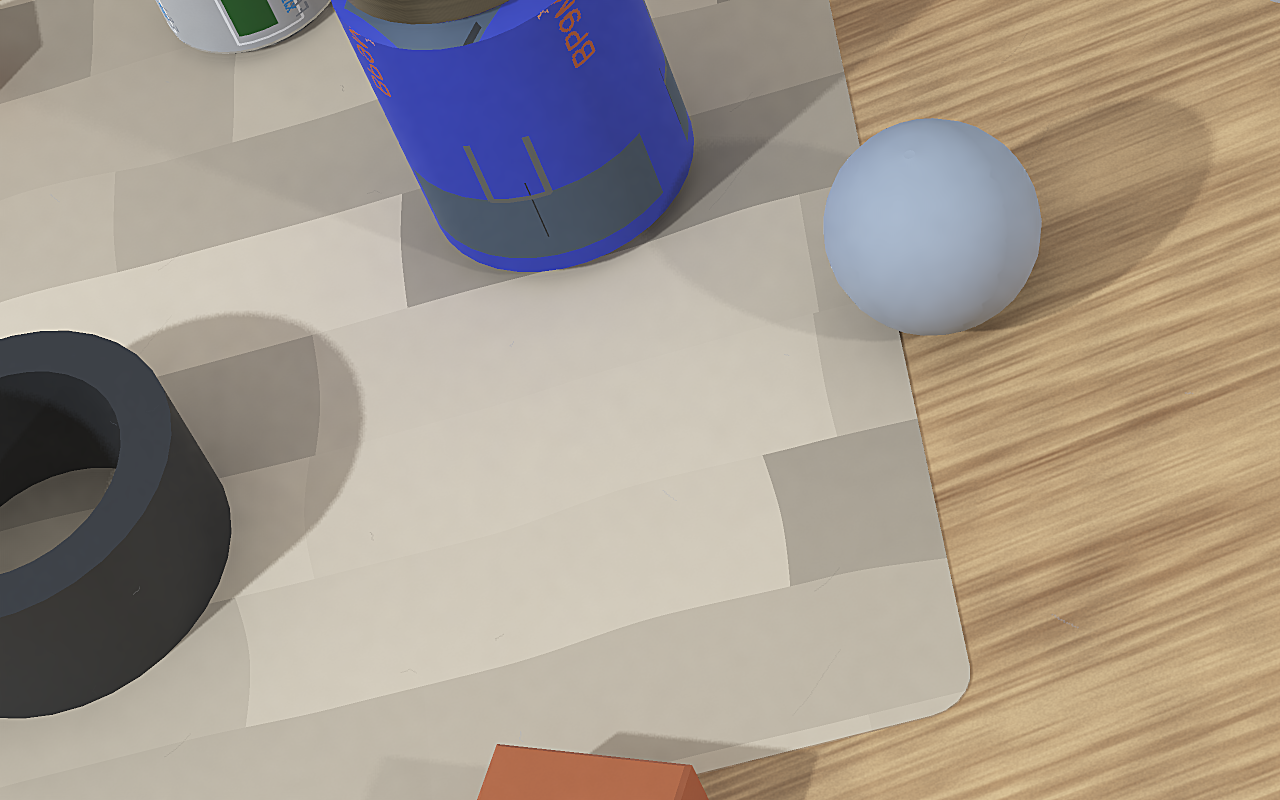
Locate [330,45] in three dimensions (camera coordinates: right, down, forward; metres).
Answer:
(-0.104, -0.119, 1.115)

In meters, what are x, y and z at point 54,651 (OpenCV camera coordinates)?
(-0.167, 0.072, 0.944)

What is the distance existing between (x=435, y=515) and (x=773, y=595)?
112 millimetres

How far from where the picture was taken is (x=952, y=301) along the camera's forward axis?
925 mm

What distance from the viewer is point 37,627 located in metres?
0.935

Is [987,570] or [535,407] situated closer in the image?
[987,570]

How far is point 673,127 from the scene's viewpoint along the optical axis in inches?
39.75

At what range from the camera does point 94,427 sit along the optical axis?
1.002m

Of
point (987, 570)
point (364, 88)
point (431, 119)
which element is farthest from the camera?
point (364, 88)

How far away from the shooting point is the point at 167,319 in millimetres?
1054

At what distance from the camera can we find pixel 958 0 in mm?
1047

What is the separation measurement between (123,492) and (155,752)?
0.075m

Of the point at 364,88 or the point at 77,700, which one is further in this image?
the point at 364,88

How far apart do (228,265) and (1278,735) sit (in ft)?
1.270

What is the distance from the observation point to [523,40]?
942 millimetres

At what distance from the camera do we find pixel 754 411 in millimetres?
963

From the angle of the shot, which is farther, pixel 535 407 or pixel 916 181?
pixel 535 407

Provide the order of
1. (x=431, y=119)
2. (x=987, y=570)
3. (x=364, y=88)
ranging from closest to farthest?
(x=987, y=570)
(x=431, y=119)
(x=364, y=88)

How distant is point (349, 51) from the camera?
3.643 feet

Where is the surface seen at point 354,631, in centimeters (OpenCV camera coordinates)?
(-8.2, 6.7, 95.3)

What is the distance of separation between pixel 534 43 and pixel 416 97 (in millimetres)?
41

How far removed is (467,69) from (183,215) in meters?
0.172

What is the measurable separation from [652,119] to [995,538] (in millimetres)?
176
